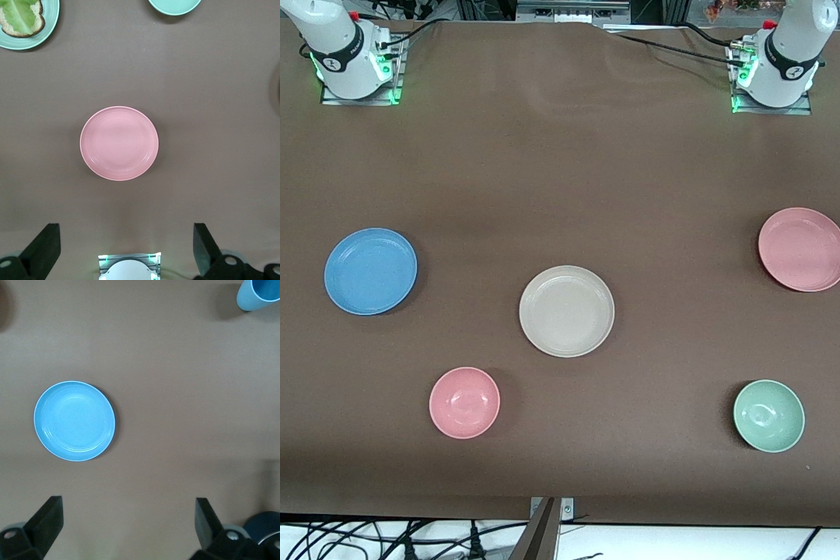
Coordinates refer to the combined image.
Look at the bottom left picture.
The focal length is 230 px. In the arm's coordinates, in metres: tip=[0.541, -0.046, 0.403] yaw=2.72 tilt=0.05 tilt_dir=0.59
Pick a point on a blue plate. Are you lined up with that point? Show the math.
Blue plate: pixel (74, 421)
Spot straight below the gripper: (144, 418)
Offset right in the picture ≈ -0.175 m
Offset up in the picture ≈ -0.003 m
Picture right, in the arm's axes = (cos(yaw), sin(yaw)) = (cos(2.72), sin(2.72)) = (-0.912, 0.409)
Picture up, in the arm's axes = (-sin(yaw), cos(yaw)) = (-0.409, -0.912)
Move = offset right × picture right + offset up × picture up = -0.175 × (-0.912, 0.409) + (-0.003) × (-0.409, -0.912) = (0.161, -0.069) m
Goal = tip + move = (0.541, -0.046) + (0.161, -0.069) = (0.702, -0.115) m
Distance to move = √(0.161² + (-0.069)²) = 0.175 m
Lined up (within 0.02 m)? 0.175 ≥ 0.02, so no
